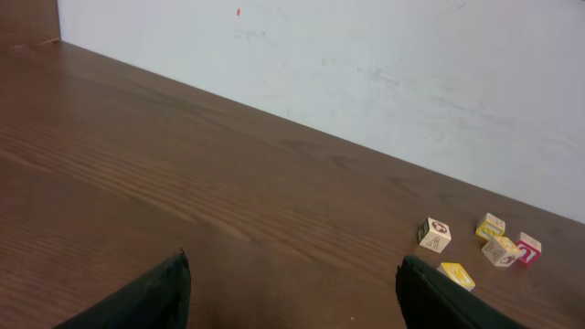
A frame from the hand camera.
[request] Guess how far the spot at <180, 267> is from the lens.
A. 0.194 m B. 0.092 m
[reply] B
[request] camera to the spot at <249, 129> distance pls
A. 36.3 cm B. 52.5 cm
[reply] B
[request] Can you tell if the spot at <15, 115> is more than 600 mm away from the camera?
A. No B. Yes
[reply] A
